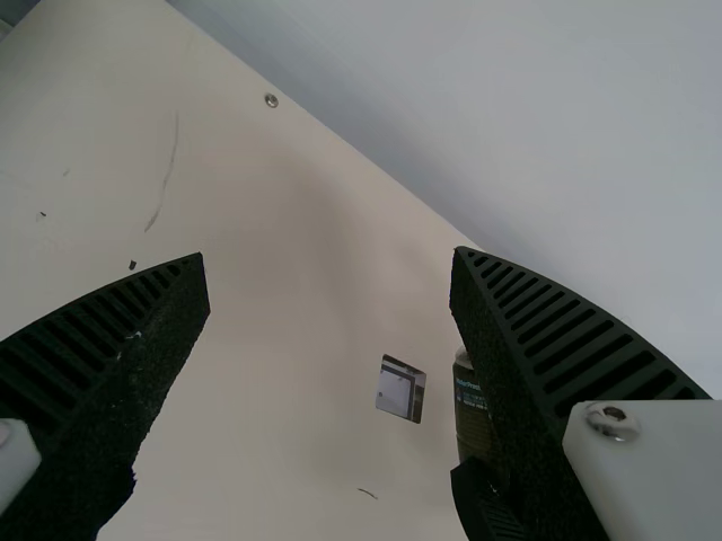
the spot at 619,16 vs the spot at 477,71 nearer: The spot at 619,16
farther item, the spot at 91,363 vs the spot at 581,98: The spot at 581,98
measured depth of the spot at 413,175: 53.2 cm
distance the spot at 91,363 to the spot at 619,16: 43.0 cm
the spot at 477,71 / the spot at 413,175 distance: 15.0 cm
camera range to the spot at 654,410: 6.4 cm
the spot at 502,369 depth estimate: 9.1 cm
